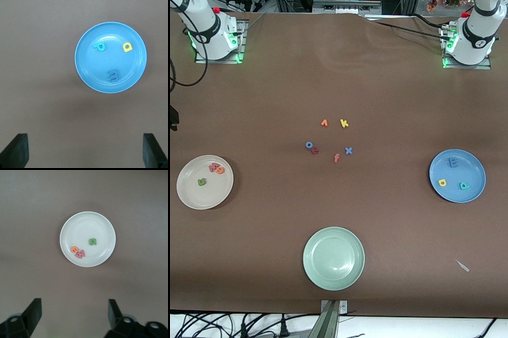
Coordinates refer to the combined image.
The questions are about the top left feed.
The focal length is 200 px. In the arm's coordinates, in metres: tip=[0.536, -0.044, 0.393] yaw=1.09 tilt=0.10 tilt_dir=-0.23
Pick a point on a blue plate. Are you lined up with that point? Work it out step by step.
Blue plate: pixel (87, 69)
Going straight down, the gripper lands at: (91, 60)
Gap right in the picture ≈ -0.012 m
Gap up in the picture ≈ -0.025 m
Picture right, in the arm's axes = (cos(yaw), sin(yaw)) = (cos(1.09), sin(1.09)) = (0.462, 0.887)
Picture up, in the arm's axes = (-sin(yaw), cos(yaw)) = (-0.887, 0.462)
Move = gap right × picture right + gap up × picture up = -0.012 × (0.462, 0.887) + (-0.025) × (-0.887, 0.462) = (0.017, -0.022) m
Goal = tip + move = (0.536, -0.044) + (0.017, -0.022) = (0.553, -0.066) m
Distance to move = √(0.017² + (-0.022)²) = 0.028 m
Lined up (within 0.02 m)? 0.028 ≥ 0.02, so no
